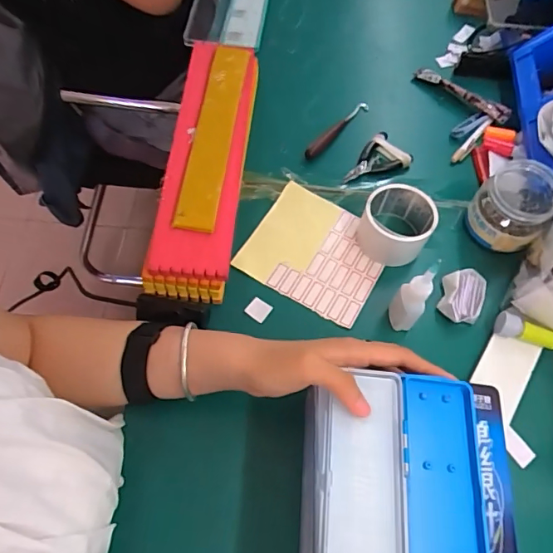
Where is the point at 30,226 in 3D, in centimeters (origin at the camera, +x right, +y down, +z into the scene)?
(-72.1, -14.7, 138.9)

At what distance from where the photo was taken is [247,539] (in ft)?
1.457

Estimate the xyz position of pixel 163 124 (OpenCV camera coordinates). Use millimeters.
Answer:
(-211, -283, 884)

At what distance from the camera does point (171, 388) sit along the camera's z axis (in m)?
0.408

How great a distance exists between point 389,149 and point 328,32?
0.257m

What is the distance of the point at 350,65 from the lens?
709 millimetres

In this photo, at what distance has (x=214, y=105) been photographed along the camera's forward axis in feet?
1.850

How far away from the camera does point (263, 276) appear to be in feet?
1.689

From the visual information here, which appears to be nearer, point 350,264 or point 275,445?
point 275,445

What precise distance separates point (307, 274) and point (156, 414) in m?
0.212

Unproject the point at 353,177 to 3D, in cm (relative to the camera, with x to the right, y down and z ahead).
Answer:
(9.5, -12.3, 58.9)

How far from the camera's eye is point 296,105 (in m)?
0.669

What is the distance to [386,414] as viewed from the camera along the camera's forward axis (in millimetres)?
354

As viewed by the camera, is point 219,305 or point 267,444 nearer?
point 267,444

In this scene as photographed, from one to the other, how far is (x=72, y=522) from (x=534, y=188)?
586 millimetres

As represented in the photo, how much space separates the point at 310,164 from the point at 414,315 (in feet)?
0.812

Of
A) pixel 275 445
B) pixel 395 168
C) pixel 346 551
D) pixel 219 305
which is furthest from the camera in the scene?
pixel 395 168

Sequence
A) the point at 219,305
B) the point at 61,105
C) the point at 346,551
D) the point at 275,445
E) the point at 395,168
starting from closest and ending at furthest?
the point at 346,551 < the point at 275,445 < the point at 219,305 < the point at 395,168 < the point at 61,105

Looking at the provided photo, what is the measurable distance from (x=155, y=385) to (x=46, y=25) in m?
0.639

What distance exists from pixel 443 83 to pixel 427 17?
0.989 feet

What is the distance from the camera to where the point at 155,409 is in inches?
18.13

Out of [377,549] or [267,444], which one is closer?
[377,549]

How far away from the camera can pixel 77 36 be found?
750 mm
